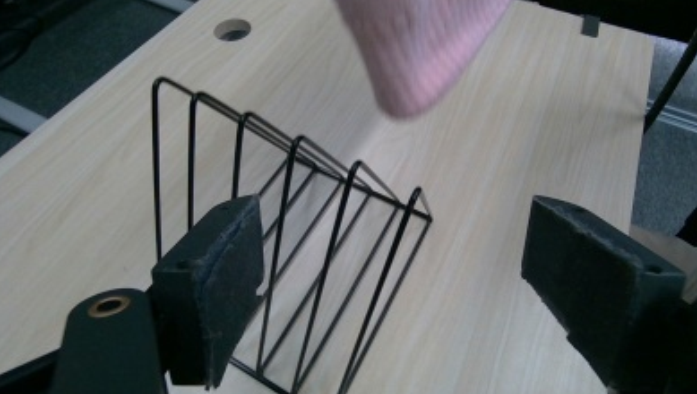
Tell me by how much pixel (42, 264) is farther from the camera than pixel (183, 342). 28.5 centimetres.
What is the depth value of pixel (210, 36)? 52.0 centimetres.
distance camera pixel (658, 298) 6.4 centimetres.
How far does the camera sit from pixel (142, 104)? 45.7 centimetres.
Find the distance between pixel (681, 332) and the camera. 6.3 centimetres.
